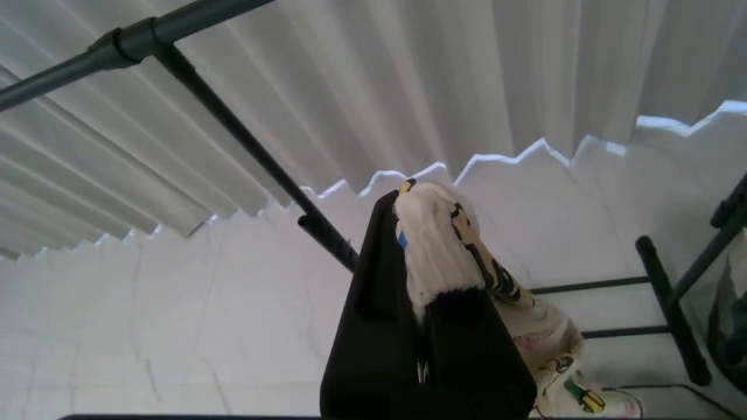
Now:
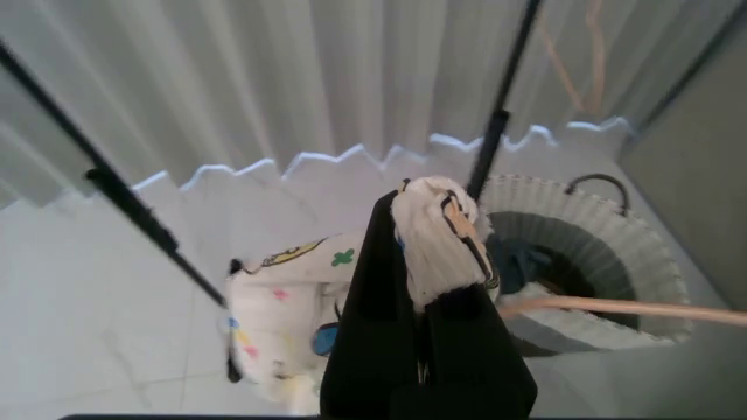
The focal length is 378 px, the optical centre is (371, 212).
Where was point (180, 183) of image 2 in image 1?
[358, 190]
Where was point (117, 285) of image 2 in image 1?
[312, 287]
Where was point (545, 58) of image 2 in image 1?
out of view
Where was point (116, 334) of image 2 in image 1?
[314, 332]
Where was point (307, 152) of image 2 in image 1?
[481, 154]
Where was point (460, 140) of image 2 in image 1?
[680, 121]
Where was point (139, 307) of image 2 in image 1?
[331, 309]
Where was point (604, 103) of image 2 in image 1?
out of view
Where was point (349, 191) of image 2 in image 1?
[531, 194]
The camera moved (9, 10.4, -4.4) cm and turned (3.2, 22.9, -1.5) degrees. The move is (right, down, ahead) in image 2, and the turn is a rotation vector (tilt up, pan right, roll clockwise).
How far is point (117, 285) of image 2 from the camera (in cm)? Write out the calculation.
Same point in image 1: (312, 287)
Lens distortion: small
Corrected for the turn = (312, 287) rotated by (-3.2, -22.9, 1.5) degrees = (132, 320)
Parallax in y = 320 - 285 = 35 px
Pixels from centre = 320 - 212 = 108 px
Depth = (focal length * move down - pixels from centre * move ahead) / parallax = (378 * 10.4 - 108 * (-4.4)) / 35 = (3931.2 - (-475.2)) / 35 = 4406.4 / 35 = 125.9 cm
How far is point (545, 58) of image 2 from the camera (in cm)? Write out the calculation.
Same point in image 1: out of view, so can't triangulate
Depth ≈ 128.7 cm
